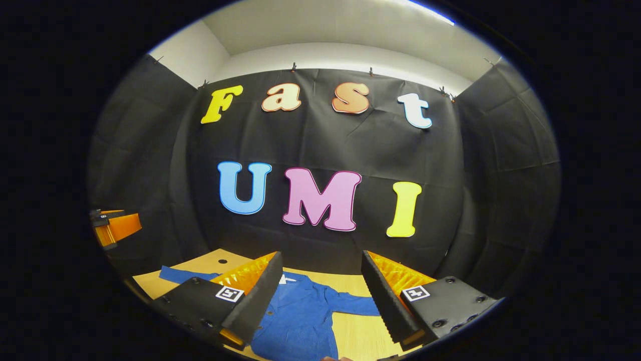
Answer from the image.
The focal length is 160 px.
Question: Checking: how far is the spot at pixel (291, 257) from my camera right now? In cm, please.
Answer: 75.9 centimeters.

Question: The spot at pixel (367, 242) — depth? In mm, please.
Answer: 692 millimeters.

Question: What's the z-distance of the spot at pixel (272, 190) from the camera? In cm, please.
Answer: 74.4 centimeters.

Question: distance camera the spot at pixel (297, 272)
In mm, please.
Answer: 733 millimeters.

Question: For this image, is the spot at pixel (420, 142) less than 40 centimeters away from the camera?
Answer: No.

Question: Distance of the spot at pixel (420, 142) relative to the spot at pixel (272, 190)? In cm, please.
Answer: 77.6 centimeters.

